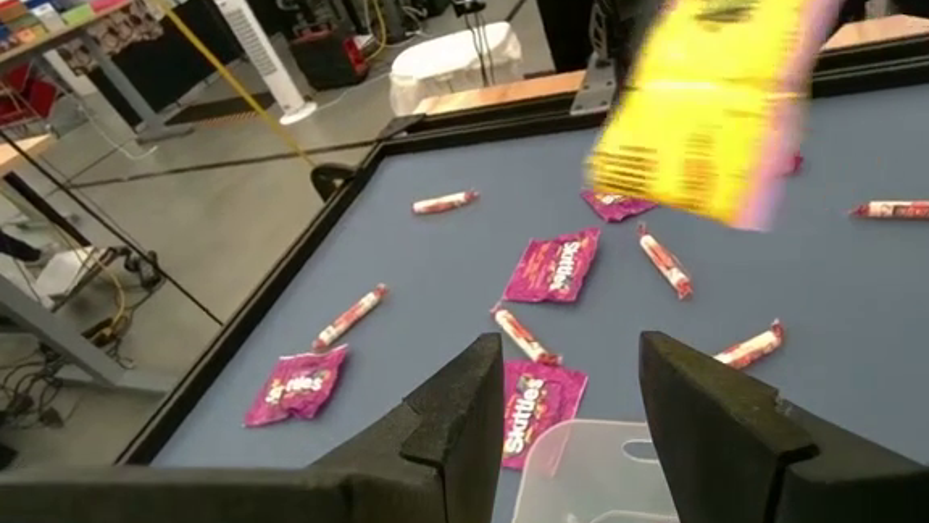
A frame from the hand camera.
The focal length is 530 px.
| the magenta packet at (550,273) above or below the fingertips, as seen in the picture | above |
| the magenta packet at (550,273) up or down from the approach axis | down |
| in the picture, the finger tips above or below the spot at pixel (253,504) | above |
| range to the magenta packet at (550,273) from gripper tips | 349mm |
